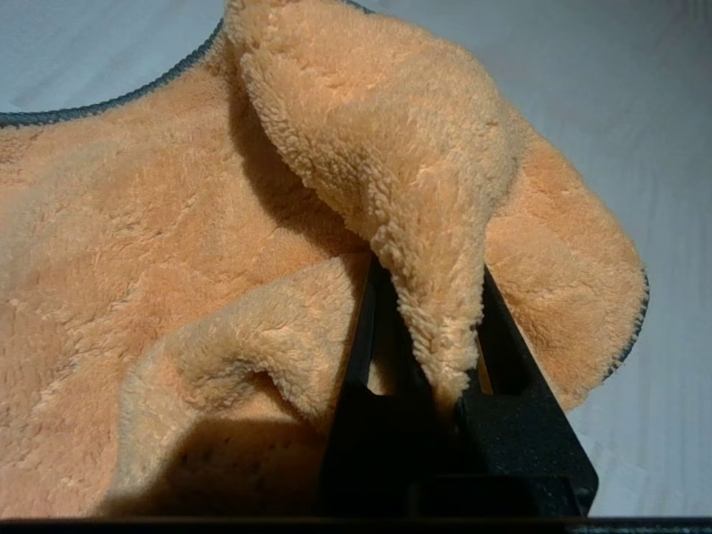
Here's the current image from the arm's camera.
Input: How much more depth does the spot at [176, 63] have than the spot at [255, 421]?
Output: 61 millimeters.
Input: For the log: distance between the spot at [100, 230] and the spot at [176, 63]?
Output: 79 millimeters.
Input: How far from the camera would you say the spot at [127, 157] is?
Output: 138 millimeters.
